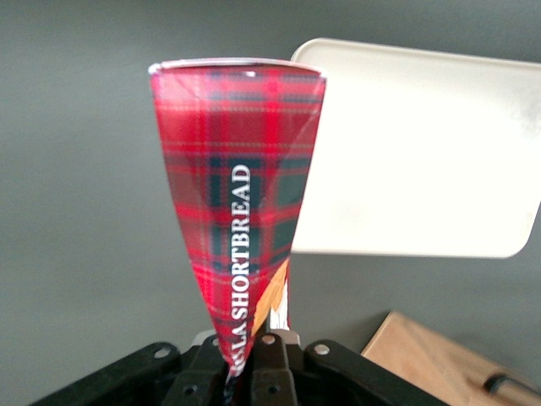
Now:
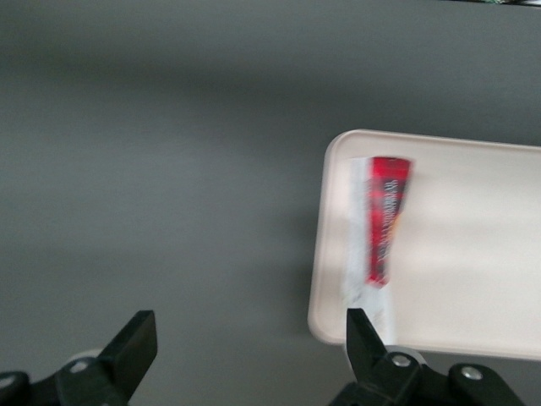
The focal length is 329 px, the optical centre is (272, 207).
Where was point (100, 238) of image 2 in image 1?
[48, 161]
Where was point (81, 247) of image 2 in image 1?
[28, 171]
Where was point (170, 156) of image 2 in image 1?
[117, 69]
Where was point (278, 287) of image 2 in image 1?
hidden
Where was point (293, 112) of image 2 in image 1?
[249, 19]
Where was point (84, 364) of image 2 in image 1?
on the gripper
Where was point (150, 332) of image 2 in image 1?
on the gripper
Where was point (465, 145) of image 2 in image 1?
[422, 59]
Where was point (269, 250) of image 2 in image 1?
hidden
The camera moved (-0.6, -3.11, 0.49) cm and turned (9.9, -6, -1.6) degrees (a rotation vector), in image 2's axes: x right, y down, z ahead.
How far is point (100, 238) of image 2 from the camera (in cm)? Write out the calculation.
Match in image 1: (48, 161)
Lens distortion: small
Corrected for the turn = (48, 161) rotated by (-9.9, 6, 1.6) degrees = (98, 214)
Disparity in y = 214 − 238 = -24 px
Pixels from centre = 214 − 207 = 7 px
Depth = (focal length × move down − pixels from centre × move ahead) / disparity = (329 × (-3.11) − 7 × 0.49) / (-24) = (-1023.19 − 3.43) / (-24) = -1026.62 / (-24) = 42.8 cm
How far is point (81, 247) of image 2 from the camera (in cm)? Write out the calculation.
Match in image 1: (28, 171)
Lens distortion: small
Corrected for the turn = (28, 171) rotated by (-9.9, 6, 1.6) degrees = (79, 223)
Disparity in y = 223 − 247 = -24 px
Pixels from centre = 223 − 207 = 16 px
Depth = (focal length × move down − pixels from centre × move ahead) / disparity = (329 × (-3.11) − 16 × 0.49) / (-24) = (-1023.19 − 7.84) / (-24) = -1031.03 / (-24) = 43.0 cm
